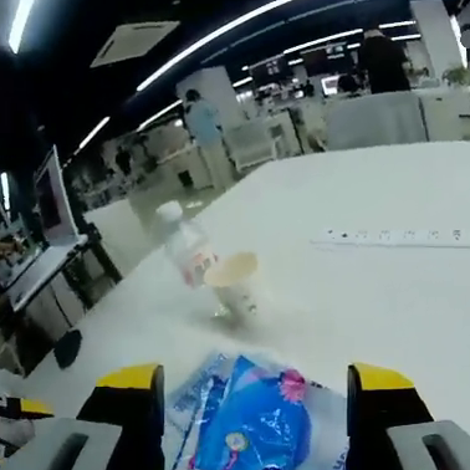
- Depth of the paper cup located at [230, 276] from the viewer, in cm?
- 32.5 centimeters
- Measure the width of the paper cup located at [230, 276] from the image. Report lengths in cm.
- 5.4 centimeters
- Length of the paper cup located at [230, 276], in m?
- 0.078 meters
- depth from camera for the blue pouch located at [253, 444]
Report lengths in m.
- 0.168 meters
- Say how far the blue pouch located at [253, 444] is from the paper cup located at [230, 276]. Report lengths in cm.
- 20.0 centimeters
